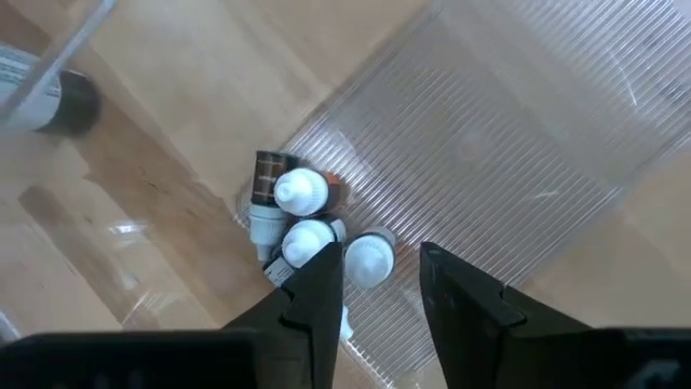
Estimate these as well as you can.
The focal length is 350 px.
Question: Distance from the jaw tips to the white cap at (x=300, y=189) along the approach axis? Answer in a sentence.
Answer: The gripper's remaining advance to be level with the white cap at (x=300, y=189) is 28 millimetres.

Question: how much further does the gripper need to advance to be level with the white-capped bottle at (x=370, y=253)
Answer in a sentence.
Answer: Along the tool axis, the white-capped bottle at (x=370, y=253) sits beyond the tool tip by 26 millimetres.

Question: Relative to my fingertips, how far to the side is the white cap at (x=300, y=189)? Answer in a sentence.
Answer: Seen from the wrist camera, the white cap at (x=300, y=189) is offset from the fingertips by 29 millimetres to the left.

